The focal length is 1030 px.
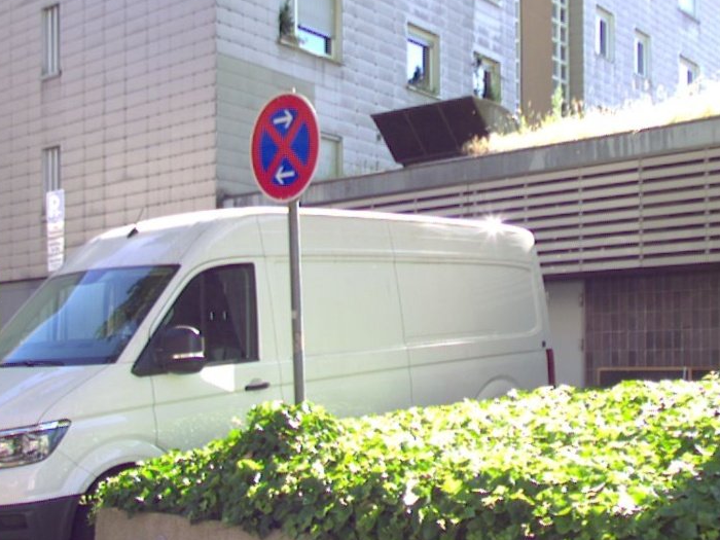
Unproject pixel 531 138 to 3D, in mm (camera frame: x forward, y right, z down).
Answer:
(14560, 2376, -1770)

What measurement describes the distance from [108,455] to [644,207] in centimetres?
981

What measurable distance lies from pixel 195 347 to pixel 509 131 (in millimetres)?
10308

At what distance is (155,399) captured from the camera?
21.7ft

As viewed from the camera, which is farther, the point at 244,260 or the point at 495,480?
the point at 244,260

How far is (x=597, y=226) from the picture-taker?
43.0 feet

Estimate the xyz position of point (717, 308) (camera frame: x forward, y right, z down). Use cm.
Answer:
(1298, 447, 47)

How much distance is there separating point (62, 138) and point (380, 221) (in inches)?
513

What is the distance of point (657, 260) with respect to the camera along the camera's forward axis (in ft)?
41.3

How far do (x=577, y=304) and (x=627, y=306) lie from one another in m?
0.74

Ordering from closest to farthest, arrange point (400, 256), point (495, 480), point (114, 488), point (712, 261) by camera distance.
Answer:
point (495, 480) < point (114, 488) < point (400, 256) < point (712, 261)

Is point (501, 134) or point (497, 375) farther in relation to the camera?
point (501, 134)

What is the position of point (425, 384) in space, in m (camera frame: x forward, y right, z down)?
(8.85, 0.56, 0.96)

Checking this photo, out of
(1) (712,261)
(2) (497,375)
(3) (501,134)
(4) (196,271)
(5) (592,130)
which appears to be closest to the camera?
(4) (196,271)

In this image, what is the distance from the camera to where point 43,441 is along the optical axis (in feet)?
19.9

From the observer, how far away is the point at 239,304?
280 inches

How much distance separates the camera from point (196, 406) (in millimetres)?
6892

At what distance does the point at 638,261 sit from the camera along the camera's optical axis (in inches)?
502

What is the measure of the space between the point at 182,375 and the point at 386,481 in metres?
2.59

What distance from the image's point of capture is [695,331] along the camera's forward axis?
13.1 meters

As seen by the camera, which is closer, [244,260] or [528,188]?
[244,260]

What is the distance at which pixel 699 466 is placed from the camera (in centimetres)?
444

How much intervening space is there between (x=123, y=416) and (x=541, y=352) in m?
5.29
